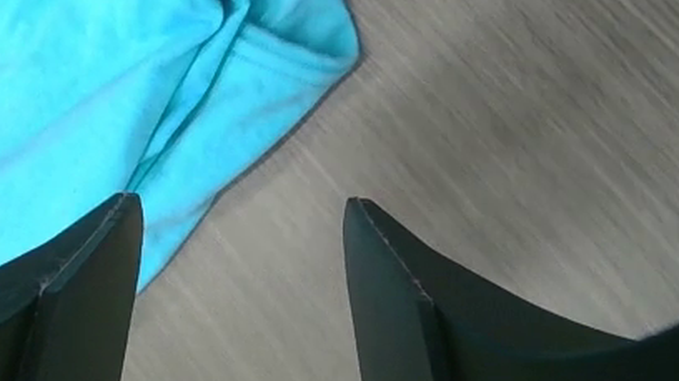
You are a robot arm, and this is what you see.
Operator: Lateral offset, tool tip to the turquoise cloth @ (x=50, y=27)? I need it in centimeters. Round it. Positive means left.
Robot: 8
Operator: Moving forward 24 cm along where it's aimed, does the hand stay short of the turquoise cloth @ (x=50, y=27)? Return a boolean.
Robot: False
